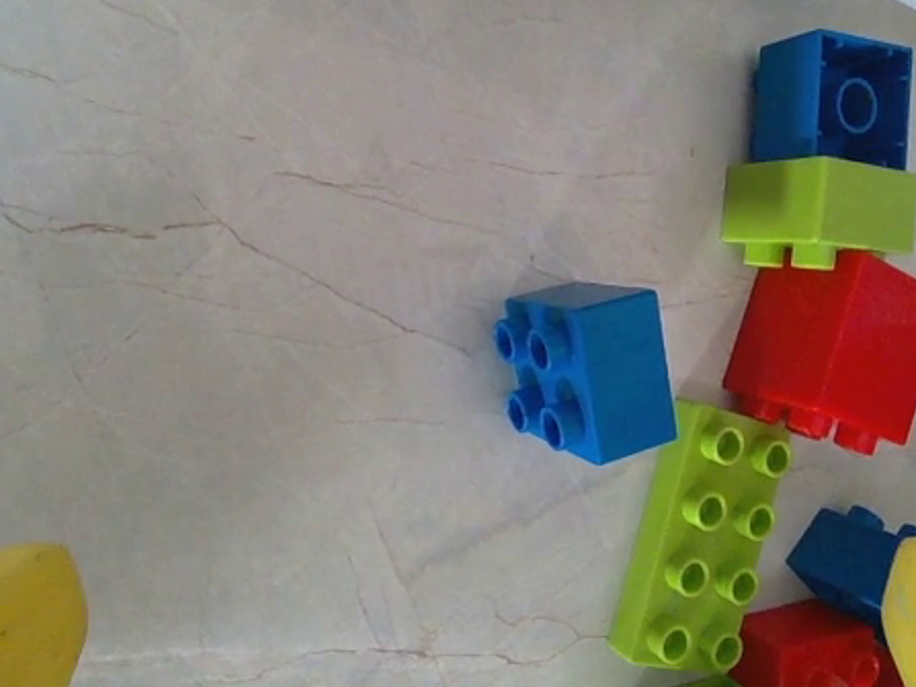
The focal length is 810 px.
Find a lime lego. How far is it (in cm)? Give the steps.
Location: (710, 534)
Endpoints: (668, 668), (735, 415)
Span in the image = √((735 − 668)² + (668 − 415)²) = 262 px
True span ≈ 6.1 cm
Distance from the camera = focal length × true span ÷ span in the image = 810 × 6.1 ÷ 262 = 18.9 cm
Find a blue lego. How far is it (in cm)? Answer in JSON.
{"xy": [830, 95], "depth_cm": 19.0}
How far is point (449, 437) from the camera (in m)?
0.177
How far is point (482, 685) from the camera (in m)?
0.183
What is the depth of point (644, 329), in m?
0.158
